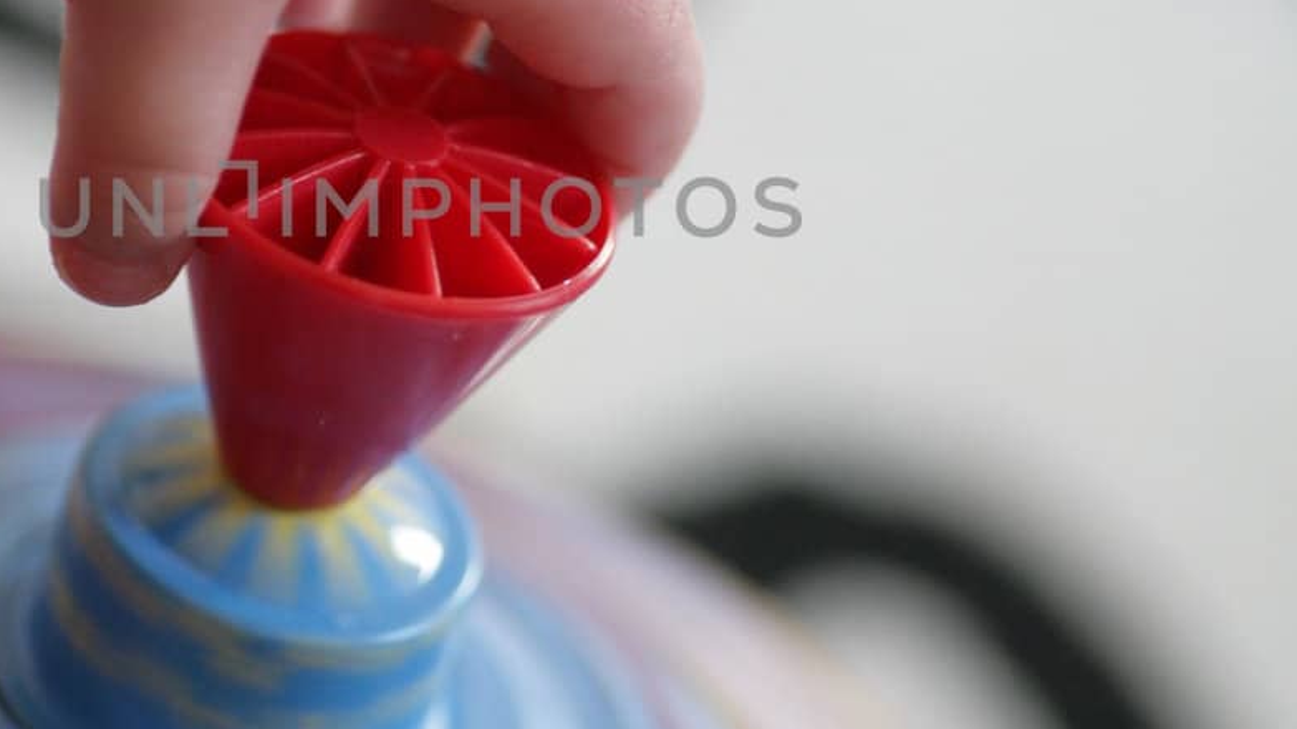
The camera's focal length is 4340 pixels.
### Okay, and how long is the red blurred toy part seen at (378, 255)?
37 millimetres.

